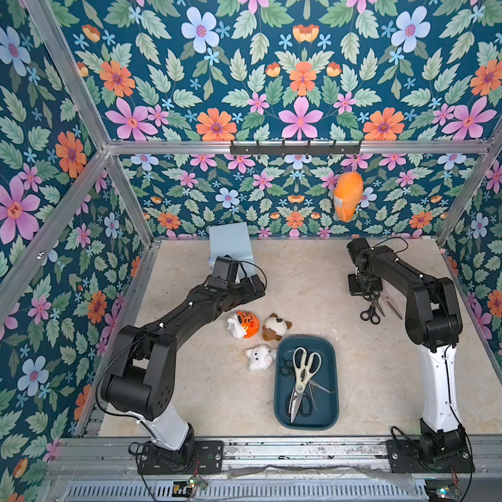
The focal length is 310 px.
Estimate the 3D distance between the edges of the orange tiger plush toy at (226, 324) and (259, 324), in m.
0.099
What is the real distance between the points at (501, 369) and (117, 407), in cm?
104.9
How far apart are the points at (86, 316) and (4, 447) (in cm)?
35.2
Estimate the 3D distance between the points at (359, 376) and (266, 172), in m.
0.713
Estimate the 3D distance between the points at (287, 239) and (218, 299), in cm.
63.1
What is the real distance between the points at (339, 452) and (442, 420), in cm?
26.7
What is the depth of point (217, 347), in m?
0.943
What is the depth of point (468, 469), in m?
0.731
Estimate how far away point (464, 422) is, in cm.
80.6
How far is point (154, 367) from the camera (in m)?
0.467
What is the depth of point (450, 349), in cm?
62.3
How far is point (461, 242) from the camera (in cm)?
114.4
